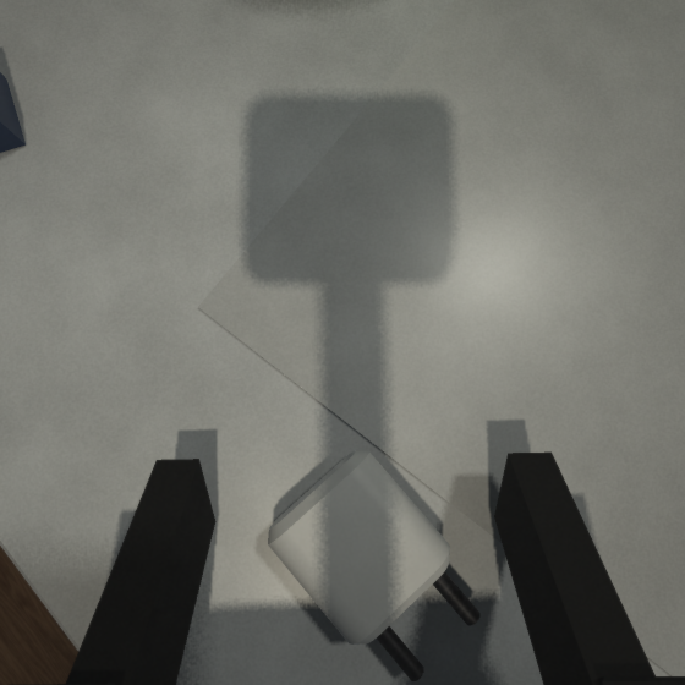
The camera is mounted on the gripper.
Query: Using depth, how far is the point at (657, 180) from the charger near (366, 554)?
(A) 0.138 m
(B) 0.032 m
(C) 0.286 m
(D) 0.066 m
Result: A
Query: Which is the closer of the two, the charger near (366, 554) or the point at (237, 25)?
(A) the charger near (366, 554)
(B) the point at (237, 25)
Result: A
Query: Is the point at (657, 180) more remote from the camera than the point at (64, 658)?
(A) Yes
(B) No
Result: B
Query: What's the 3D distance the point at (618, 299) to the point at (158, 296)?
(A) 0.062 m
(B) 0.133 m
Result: B
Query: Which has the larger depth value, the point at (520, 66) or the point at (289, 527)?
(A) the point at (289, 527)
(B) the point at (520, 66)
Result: B
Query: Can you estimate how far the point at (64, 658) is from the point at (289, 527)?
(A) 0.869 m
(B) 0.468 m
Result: A
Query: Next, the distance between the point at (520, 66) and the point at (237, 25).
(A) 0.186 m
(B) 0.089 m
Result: B
